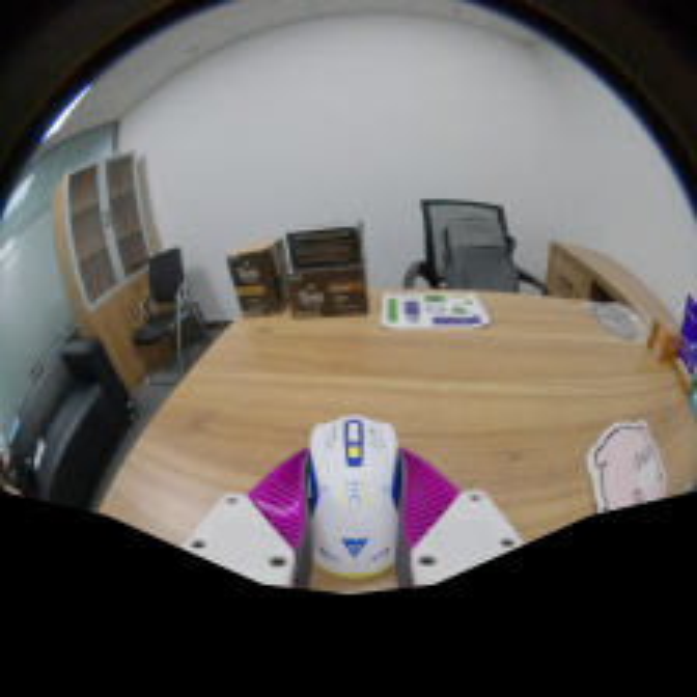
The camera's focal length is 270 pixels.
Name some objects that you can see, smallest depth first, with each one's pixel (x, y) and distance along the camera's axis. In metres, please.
brown cardboard box: [337, 287], 0.489 m
brown cardboard box: [256, 269], 0.505 m
white green printed paper: [421, 309], 0.512 m
black office chair: [468, 244], 1.016 m
black office chair: [163, 312], 1.797 m

